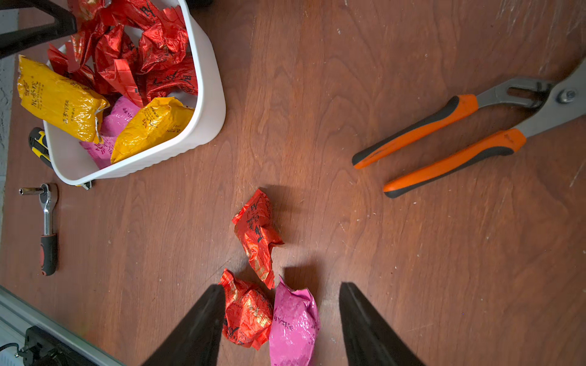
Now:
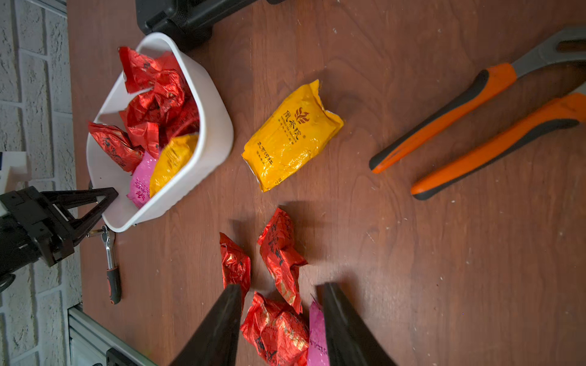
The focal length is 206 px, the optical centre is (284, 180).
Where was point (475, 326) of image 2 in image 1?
[416, 308]
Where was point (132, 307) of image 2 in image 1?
[69, 280]
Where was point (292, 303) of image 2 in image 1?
[264, 279]
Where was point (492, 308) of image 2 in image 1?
[431, 294]
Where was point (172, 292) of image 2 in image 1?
[125, 265]
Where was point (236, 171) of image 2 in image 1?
[220, 147]
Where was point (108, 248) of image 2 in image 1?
[47, 211]
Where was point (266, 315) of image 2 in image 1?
[235, 292]
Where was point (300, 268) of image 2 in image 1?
[273, 249]
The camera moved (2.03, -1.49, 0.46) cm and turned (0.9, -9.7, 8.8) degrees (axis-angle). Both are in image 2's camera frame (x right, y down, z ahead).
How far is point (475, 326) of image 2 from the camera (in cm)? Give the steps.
Match in image 1: (416, 308)
Lens distortion: small, but non-square pixels can throw off triangulation
Depth by eye ≈ 16.7 cm
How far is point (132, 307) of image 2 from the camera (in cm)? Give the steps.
Match in image 1: (69, 280)
Lens distortion: small, but non-square pixels can throw off triangulation
Depth by eye ≈ 41.0 cm
